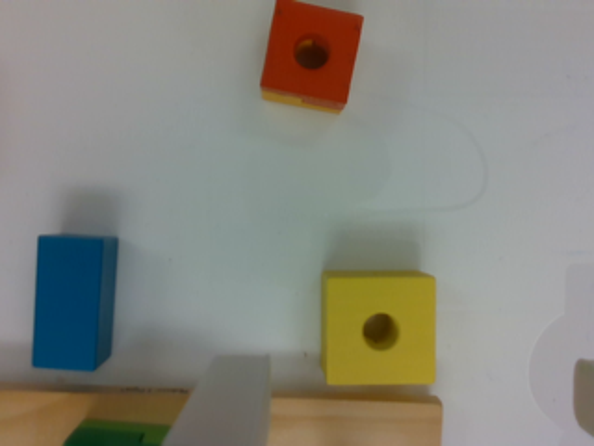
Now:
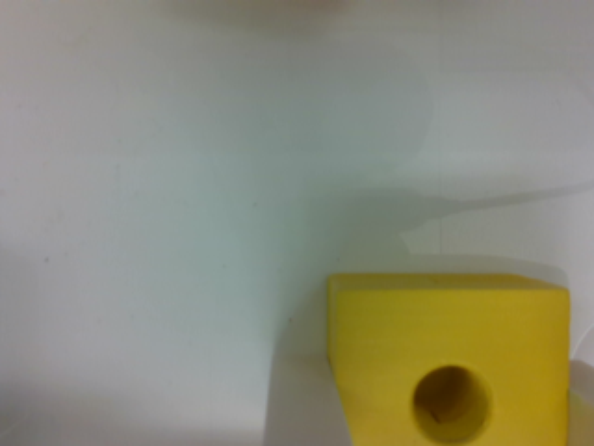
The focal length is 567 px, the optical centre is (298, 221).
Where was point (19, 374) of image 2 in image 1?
[161, 320]
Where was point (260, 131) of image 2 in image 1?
[289, 195]
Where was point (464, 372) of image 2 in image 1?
[388, 316]
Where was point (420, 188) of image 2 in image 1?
[372, 226]
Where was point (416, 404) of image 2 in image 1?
[366, 334]
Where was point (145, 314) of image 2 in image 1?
[228, 290]
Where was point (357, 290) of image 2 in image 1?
[337, 277]
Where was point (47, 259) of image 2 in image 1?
[178, 260]
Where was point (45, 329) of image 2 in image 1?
[176, 297]
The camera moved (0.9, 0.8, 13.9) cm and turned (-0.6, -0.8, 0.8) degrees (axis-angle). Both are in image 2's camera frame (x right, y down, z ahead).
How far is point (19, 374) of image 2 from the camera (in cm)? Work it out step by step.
In image 1: (161, 320)
Lens distortion: small
With the camera's turn undone = (161, 320) rotated by (0.6, 0.8, -0.8) degrees = (171, 315)
Disparity in x = 171 − 19 = 152 px
Pixels from centre = 171 − 298 = -127 px
Depth = (focal length × move right − pixels from centre × move ahead) ÷ disparity = (567 × 0.9 − (-127) × 13.9) ÷ 152 = (510.3 − (-1765.3)) ÷ 152 = 2275.6 ÷ 152 = 15.0 cm
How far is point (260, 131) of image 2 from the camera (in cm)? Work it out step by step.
In image 1: (289, 195)
Lens distortion: small
With the camera's turn undone = (289, 195) rotated by (0.6, 0.8, -0.8) degrees = (297, 189)
Disparity in y = 189 − 131 = 58 px
Pixels from centre = 189 − 221 = -32 px
Depth = (focal length × move down − pixels from centre × move ahead) ÷ disparity = (567 × 0.8 − (-32) × 13.9) ÷ 58 = (453.6 − (-444.8)) ÷ 58 = 898.4 ÷ 58 = 15.5 cm
